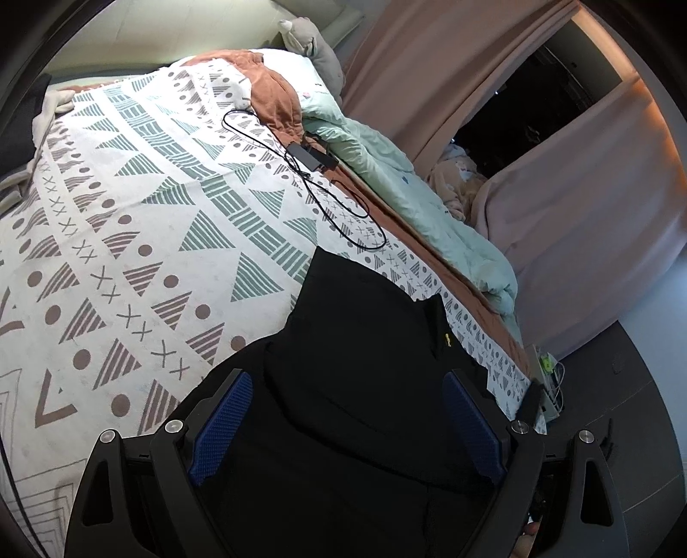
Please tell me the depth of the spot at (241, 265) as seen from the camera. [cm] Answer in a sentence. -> The spot at (241, 265) lies at roughly 29.4 centimeters from the camera.
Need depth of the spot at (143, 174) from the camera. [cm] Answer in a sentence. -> Relative to the camera, the spot at (143, 174) sits at a depth of 24.8 centimeters.
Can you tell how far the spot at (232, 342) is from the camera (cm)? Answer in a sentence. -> In camera coordinates, the spot at (232, 342) has a depth of 23.2 centimeters.
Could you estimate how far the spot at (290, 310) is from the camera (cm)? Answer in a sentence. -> The camera's distance to the spot at (290, 310) comes out to 30.6 centimeters.
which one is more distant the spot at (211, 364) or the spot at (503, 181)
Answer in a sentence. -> Of the pair the spot at (211, 364) and the spot at (503, 181), the one farther out is the spot at (503, 181).
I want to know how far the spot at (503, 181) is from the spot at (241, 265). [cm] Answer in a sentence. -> Measured point to point, the spot at (503, 181) and the spot at (241, 265) are 134.4 centimeters apart.
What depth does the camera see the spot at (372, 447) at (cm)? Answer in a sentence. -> Seen from the camera, the spot at (372, 447) lies at a depth of 24.5 centimeters.
